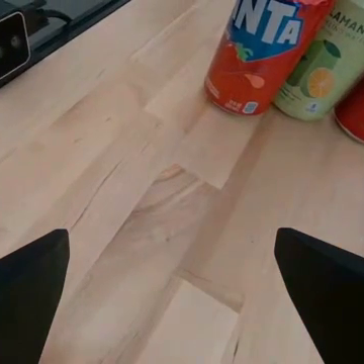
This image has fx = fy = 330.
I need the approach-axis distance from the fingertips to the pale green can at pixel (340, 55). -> 17.7 cm
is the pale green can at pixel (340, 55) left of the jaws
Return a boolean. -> false
